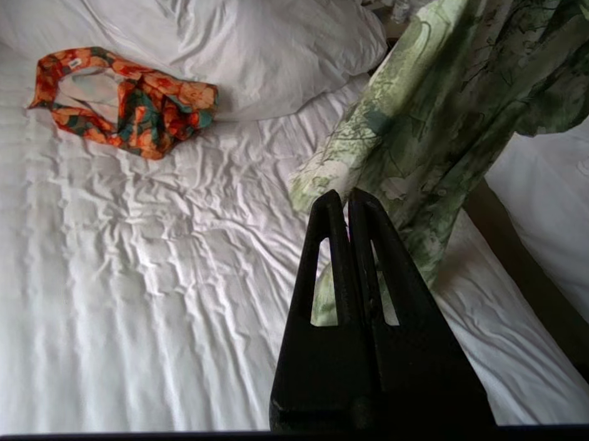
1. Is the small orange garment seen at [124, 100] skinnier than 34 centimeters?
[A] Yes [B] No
[A] Yes
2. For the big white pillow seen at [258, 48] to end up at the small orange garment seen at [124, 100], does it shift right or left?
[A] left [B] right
[A] left
